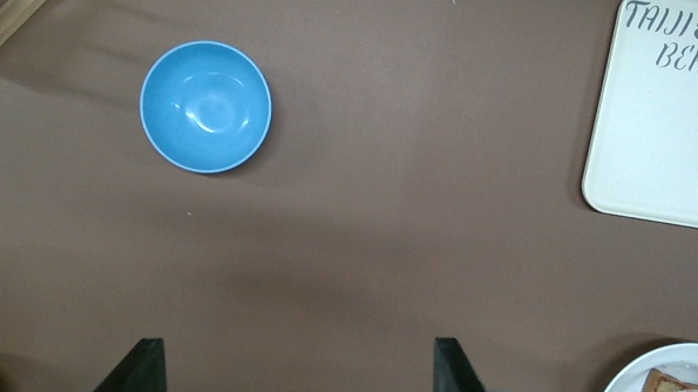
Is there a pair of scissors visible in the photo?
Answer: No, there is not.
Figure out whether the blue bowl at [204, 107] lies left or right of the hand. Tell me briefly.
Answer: That's left.
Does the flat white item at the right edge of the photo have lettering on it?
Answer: Yes, it does.
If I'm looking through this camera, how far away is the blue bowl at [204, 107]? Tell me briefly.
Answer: Estimated at 19.7 inches.
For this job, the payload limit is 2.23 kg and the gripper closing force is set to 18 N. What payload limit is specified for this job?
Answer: 2.23 kg
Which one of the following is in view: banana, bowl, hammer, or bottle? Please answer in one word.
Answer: Bowl
